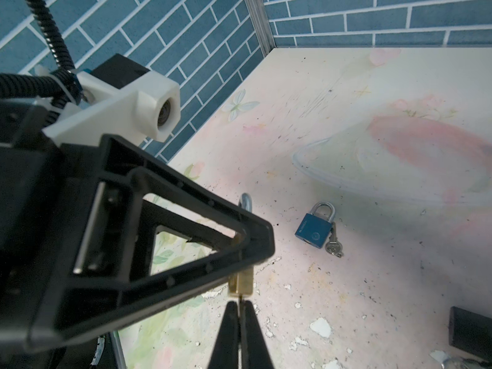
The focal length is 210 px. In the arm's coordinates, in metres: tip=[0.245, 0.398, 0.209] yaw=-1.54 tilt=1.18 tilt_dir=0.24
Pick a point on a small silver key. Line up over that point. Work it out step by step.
Small silver key: pixel (333, 246)
Where the gripper would land: (234, 312)
Error right in the image ≈ 0.049 m
Error up in the image ≈ 0.098 m
Image right, in the arm's axes = (cos(yaw), sin(yaw)) = (cos(-1.54), sin(-1.54)) = (0.031, -1.000)
Image up, in the arm's axes = (-sin(yaw), cos(yaw)) = (1.000, 0.031)
Move = error right × image right + error up × image up = 0.049 × (0.031, -1.000) + 0.098 × (1.000, 0.031) = (0.100, -0.046) m
Goal = tip + move = (0.245, 0.398) + (0.100, -0.046) = (0.345, 0.352) m
Distance to move = √(0.100² + (-0.046)²) = 0.110 m
Lined up to begin with (within 0.02 m)? 0.110 ≥ 0.02, so no
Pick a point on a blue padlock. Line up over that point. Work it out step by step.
Blue padlock: pixel (312, 232)
Where the gripper would land: (234, 312)
Error right in the image ≈ 0.030 m
Error up in the image ≈ 0.115 m
Image right, in the arm's axes = (cos(yaw), sin(yaw)) = (cos(-1.54), sin(-1.54)) = (0.031, -1.000)
Image up, in the arm's axes = (-sin(yaw), cos(yaw)) = (1.000, 0.031)
Move = error right × image right + error up × image up = 0.030 × (0.031, -1.000) + 0.115 × (1.000, 0.031) = (0.116, -0.026) m
Goal = tip + move = (0.245, 0.398) + (0.116, -0.026) = (0.361, 0.372) m
Distance to move = √(0.116² + (-0.026)²) = 0.119 m
Lined up to begin with (within 0.02 m)? 0.119 ≥ 0.02, so no
